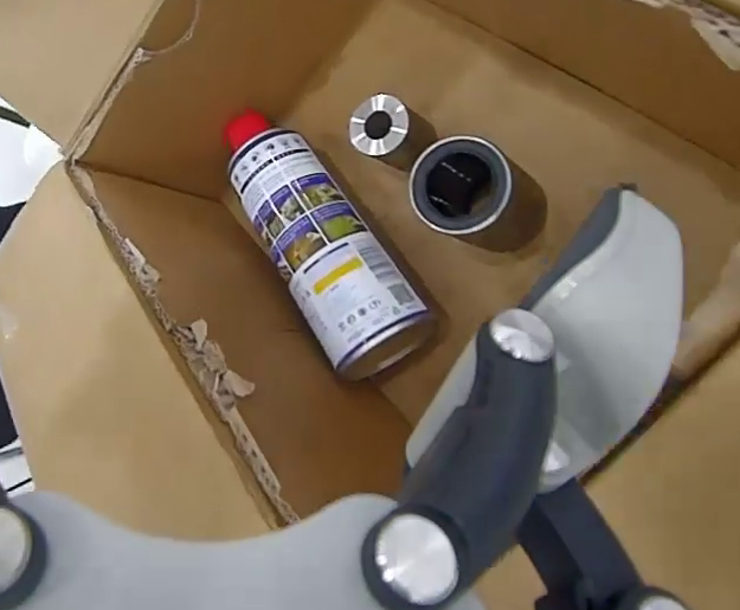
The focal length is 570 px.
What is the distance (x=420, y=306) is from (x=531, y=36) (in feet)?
0.524

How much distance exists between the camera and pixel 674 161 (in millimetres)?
322

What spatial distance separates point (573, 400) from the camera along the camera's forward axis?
8.8 centimetres

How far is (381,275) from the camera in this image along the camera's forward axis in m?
0.335

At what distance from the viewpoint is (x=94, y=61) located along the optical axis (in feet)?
0.980

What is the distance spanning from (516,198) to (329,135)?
0.165 m

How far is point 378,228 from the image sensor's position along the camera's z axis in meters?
0.393

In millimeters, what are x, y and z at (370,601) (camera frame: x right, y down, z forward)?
(-1, 29, 63)

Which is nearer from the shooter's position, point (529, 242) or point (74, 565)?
point (74, 565)

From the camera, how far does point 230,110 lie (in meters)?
0.383

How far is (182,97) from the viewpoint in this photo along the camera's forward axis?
345 millimetres

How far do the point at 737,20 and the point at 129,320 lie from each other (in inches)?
10.62

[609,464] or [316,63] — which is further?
[316,63]

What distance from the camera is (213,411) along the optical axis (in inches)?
10.18

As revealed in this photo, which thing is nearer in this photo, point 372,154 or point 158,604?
point 158,604

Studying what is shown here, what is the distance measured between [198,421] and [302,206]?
0.146 metres

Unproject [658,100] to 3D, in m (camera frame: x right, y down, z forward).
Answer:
(0.135, -0.095, 0.285)

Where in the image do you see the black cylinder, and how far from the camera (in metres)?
(461,185), 0.316 metres
